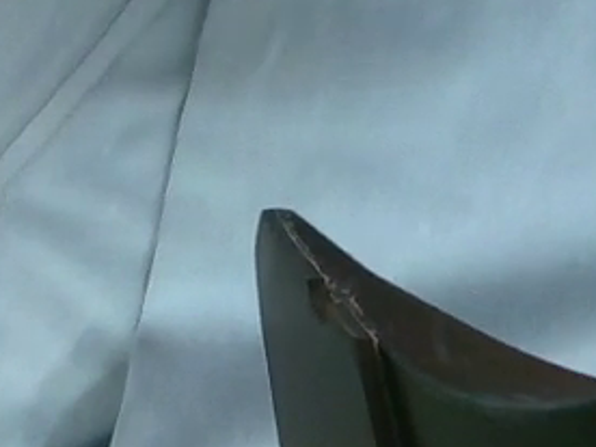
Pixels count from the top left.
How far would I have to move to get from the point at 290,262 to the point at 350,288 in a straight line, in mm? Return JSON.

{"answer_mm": 18}

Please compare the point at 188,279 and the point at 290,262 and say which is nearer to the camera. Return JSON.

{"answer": "point at 290,262"}

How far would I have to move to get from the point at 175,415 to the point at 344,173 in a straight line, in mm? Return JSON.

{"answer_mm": 88}

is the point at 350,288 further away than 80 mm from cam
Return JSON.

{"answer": true}

